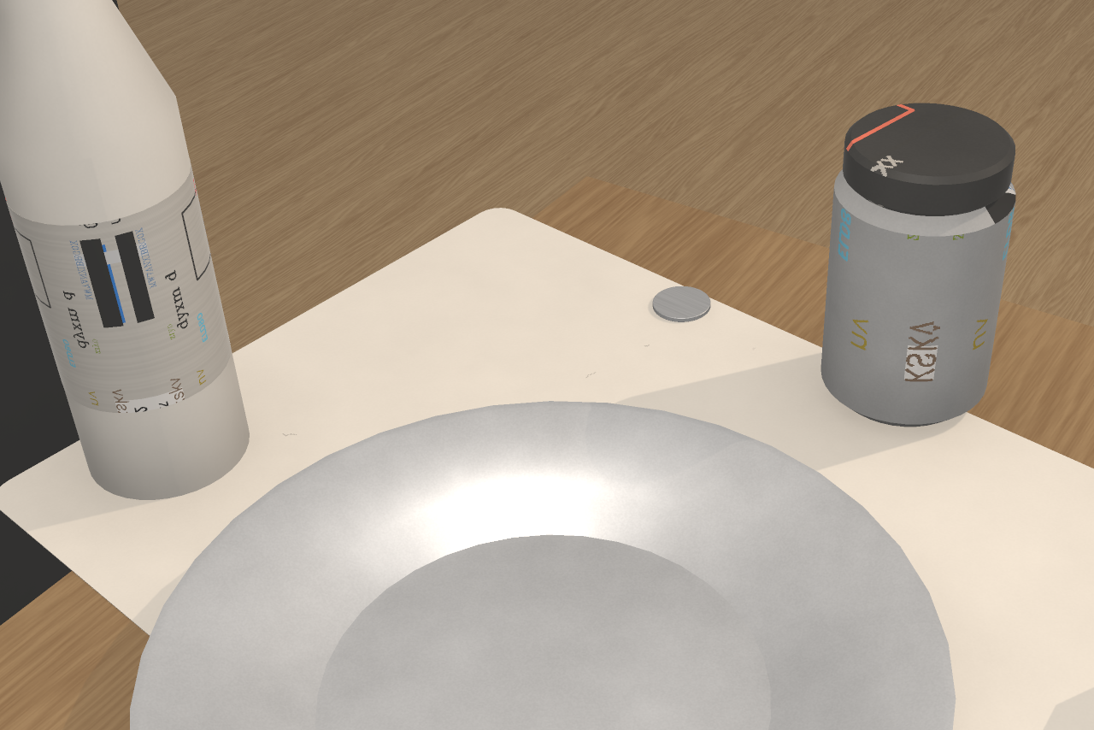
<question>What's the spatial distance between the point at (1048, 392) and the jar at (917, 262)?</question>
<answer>3.9 inches</answer>
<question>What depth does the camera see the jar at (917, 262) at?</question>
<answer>19.6 inches</answer>
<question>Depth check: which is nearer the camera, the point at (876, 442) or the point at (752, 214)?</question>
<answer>The point at (876, 442)</answer>
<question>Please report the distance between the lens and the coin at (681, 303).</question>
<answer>24.2 inches</answer>
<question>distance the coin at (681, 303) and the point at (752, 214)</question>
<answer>55.7 inches</answer>
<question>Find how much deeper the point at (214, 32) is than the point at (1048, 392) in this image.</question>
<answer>79.8 inches</answer>
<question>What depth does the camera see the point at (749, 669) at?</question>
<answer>17.7 inches</answer>
